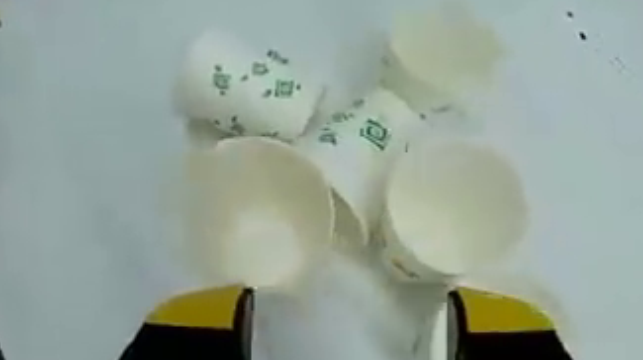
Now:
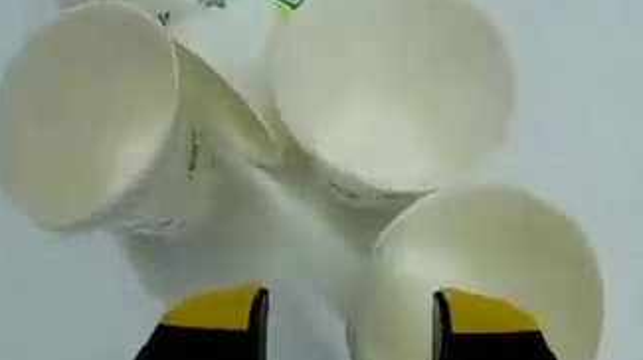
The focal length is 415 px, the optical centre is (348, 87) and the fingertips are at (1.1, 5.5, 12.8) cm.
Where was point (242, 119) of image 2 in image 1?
[346, 226]
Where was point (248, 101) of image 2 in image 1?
[360, 220]
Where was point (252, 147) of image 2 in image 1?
[340, 243]
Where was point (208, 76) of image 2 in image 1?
[340, 205]
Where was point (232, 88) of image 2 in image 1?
[353, 212]
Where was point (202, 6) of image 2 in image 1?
[317, 140]
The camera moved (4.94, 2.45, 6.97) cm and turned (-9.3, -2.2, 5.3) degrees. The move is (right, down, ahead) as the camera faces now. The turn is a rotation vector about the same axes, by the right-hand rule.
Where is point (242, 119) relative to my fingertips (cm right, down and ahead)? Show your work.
In image 1: (346, 226)
Lens distortion: small
Corrected for the turn = (346, 226) rotated by (9.3, 2.2, -5.3) degrees = (371, 153)
Parallax in x = 371 - 242 = 129 px
Pixels from centre = 371 - 348 = 23 px
Depth = (focal length * move right - pixels from centre * move ahead) / parallax = (415 * 4.94 - 23 * 6.97) / 129 = (2050.1 - 160.31) / 129 = 1889.79 / 129 = 14.6 cm
Right of the camera = (x - centre x) * depth / focal length = (242 - 348) * 14.6 / 415 = -3.7 cm
Down from the camera = (y - centre y) * depth / focal length = (119 - 87) * 14.6 / 415 = 1.1 cm
From the fingertips = (right, down, depth) - fingertips = (-3.7, 1.1, 14.6) - (1.1, 5.5, 12.8) = (-4.8, -4.4, 1.8) cm
Between the fingers? no
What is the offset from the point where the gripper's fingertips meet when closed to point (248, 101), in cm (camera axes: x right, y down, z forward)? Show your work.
In image 1: (360, 220)
Lens distortion: small
Corrected for the turn = (360, 220) rotated by (9.3, 2.2, -5.3) degrees = (384, 147)
Parallax in x = 384 - 248 = 136 px
Pixels from centre = 384 - 348 = 36 px
Depth = (focal length * move right - pixels from centre * move ahead) / parallax = (415 * 4.94 - 36 * 6.97) / 136 = (2050.1 - 250.92) / 136 = 1799.18 / 136 = 13.2 cm
Right of the camera = (x - centre x) * depth / focal length = (248 - 348) * 13.2 / 415 = -3.2 cm
Down from the camera = (y - centre y) * depth / focal length = (101 - 87) * 13.2 / 415 = 0.4 cm
From the fingertips = (right, down, depth) - fingertips = (-3.2, 0.4, 13.2) - (1.1, 5.5, 12.8) = (-4.3, -5.1, 0.4) cm
Between the fingers? no
